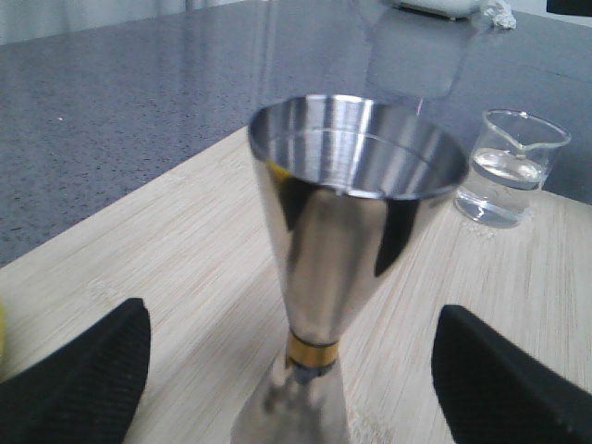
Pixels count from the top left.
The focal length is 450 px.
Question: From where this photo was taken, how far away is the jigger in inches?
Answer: 4 inches.

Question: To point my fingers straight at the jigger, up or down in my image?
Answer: Up.

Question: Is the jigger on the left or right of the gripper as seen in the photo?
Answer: Right.

